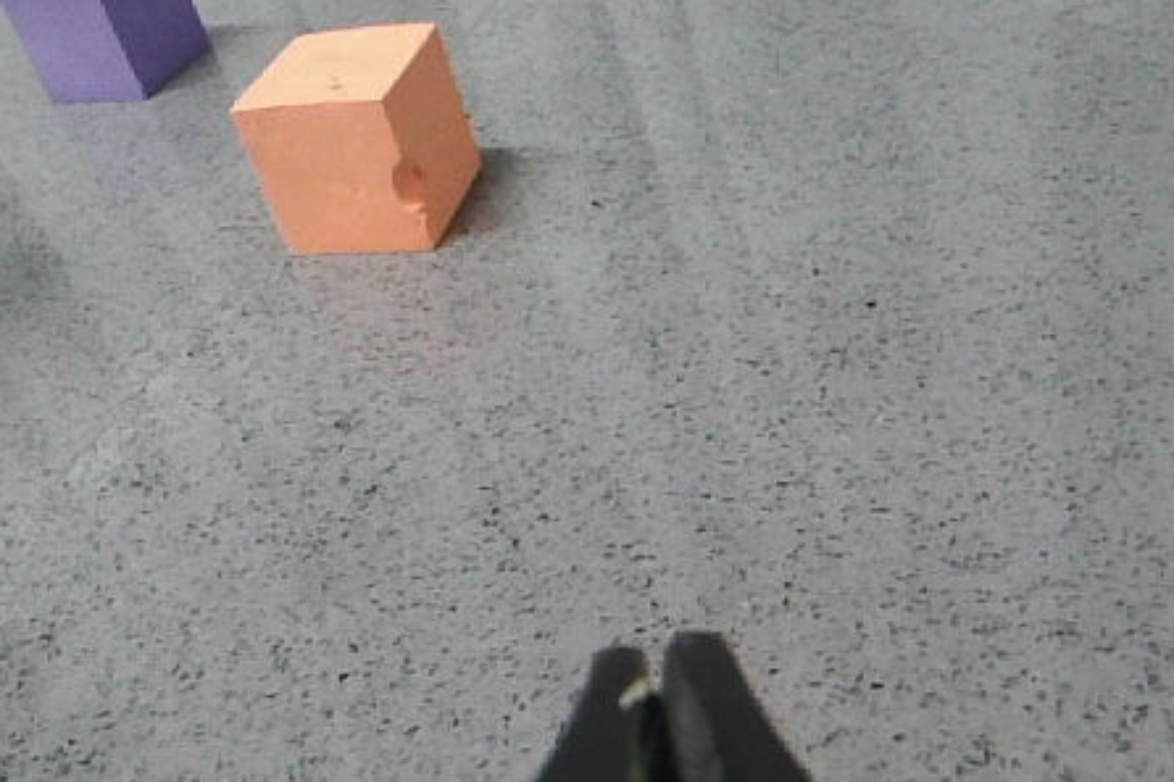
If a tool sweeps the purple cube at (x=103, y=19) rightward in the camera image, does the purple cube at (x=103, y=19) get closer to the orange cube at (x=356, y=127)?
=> yes
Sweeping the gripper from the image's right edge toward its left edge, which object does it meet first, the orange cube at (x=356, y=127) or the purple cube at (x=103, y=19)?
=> the orange cube
